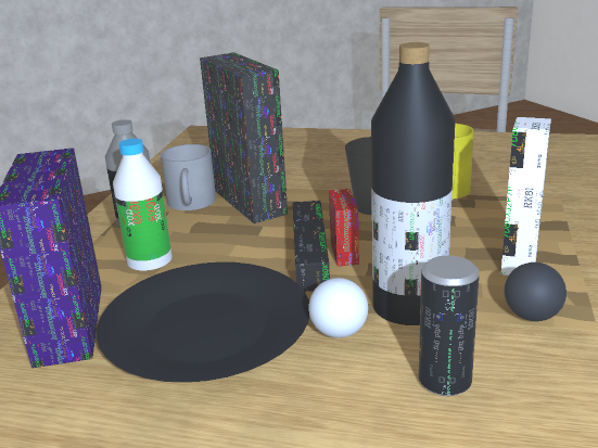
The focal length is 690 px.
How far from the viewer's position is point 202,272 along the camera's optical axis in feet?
2.97

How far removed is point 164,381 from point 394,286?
10.71 inches

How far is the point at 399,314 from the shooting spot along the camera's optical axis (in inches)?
31.42

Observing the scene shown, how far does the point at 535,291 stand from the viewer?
759mm

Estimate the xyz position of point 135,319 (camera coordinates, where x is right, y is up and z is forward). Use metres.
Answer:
(-0.195, -0.113, 0.825)

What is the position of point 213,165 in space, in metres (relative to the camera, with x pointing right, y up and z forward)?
(-0.143, 0.098, 1.158)

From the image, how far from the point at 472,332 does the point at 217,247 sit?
443 mm

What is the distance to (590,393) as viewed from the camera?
0.69 m

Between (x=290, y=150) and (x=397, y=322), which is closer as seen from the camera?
(x=397, y=322)

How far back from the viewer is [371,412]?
675 mm

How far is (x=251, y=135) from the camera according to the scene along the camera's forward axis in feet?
3.29

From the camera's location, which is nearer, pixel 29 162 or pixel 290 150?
pixel 29 162

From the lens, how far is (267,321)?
0.81 m

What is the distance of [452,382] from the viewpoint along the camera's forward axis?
2.226 ft

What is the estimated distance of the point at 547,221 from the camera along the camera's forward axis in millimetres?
1018

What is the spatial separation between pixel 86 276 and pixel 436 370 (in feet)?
1.34

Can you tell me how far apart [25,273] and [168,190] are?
42.4 centimetres

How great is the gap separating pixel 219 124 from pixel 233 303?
34.2 cm

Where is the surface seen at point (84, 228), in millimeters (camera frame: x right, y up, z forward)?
(-257, -5, 829)

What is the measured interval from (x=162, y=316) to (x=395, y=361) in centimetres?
28.6
